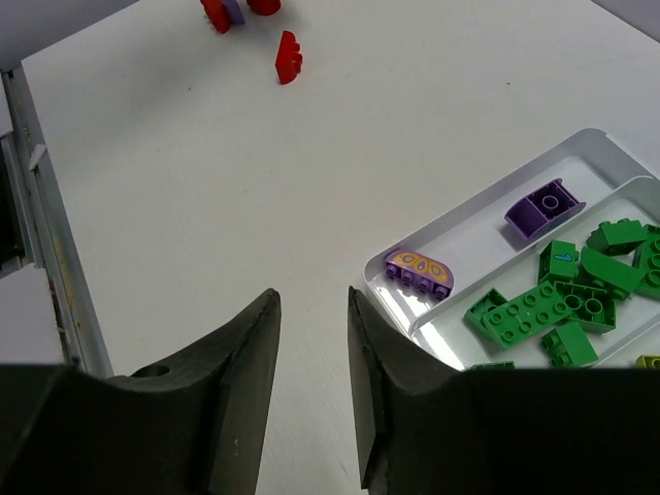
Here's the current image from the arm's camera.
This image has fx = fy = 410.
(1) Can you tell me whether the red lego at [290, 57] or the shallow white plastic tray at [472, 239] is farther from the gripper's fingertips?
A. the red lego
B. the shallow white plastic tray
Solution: A.
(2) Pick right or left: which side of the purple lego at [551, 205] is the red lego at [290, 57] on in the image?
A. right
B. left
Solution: B.
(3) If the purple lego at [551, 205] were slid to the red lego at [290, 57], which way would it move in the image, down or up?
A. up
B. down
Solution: A.
